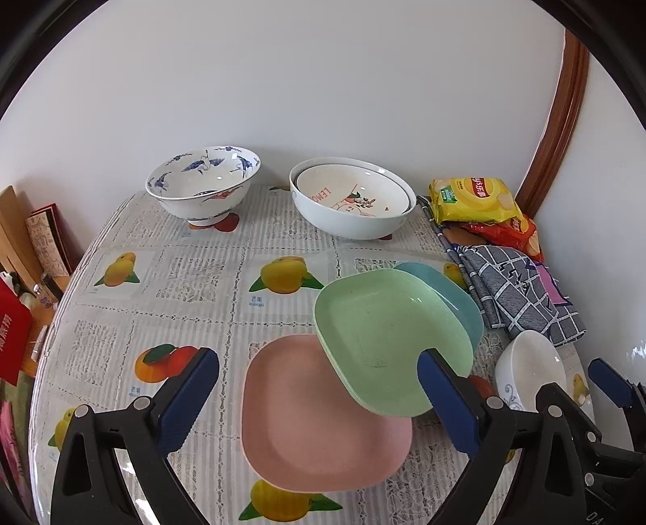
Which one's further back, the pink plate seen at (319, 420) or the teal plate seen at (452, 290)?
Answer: The teal plate
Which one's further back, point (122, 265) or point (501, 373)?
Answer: Point (122, 265)
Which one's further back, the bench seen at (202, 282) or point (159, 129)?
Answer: Point (159, 129)
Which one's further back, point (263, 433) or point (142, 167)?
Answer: Point (142, 167)
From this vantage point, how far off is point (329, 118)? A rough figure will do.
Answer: 0.37 m
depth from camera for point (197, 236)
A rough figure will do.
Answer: 0.33 m
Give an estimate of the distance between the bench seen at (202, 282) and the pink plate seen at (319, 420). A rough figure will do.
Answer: 0.21 m
